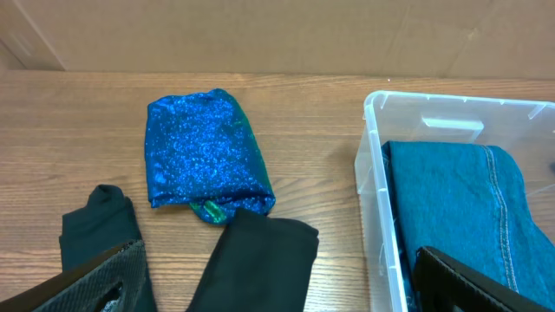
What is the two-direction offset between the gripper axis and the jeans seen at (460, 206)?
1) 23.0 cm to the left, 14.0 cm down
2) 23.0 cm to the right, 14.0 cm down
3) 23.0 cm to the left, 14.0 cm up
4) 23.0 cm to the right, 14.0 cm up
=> 2) 23.0 cm to the right, 14.0 cm down
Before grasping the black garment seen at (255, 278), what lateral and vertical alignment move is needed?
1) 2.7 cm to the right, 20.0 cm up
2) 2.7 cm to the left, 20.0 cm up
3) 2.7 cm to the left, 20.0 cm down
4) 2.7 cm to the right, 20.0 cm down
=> 3) 2.7 cm to the left, 20.0 cm down
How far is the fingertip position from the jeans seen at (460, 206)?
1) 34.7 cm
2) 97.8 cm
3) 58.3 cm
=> 1) 34.7 cm
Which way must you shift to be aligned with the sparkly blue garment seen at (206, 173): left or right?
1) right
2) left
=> 2) left
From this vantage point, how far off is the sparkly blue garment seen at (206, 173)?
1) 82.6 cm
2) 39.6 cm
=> 2) 39.6 cm
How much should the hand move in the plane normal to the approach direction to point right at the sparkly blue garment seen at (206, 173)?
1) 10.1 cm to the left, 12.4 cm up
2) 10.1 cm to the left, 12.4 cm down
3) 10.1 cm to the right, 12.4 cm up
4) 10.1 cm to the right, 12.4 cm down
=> 2) 10.1 cm to the left, 12.4 cm down
